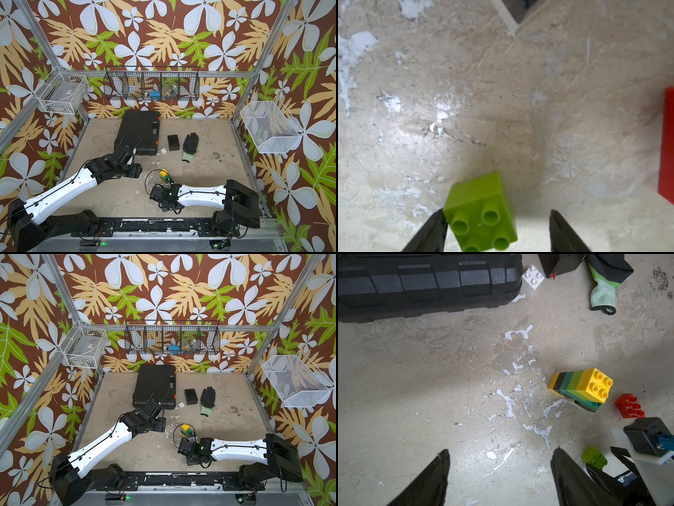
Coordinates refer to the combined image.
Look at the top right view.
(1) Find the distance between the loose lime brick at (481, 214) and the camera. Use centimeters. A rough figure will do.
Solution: 9
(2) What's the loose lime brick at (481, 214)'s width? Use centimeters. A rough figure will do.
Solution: 3
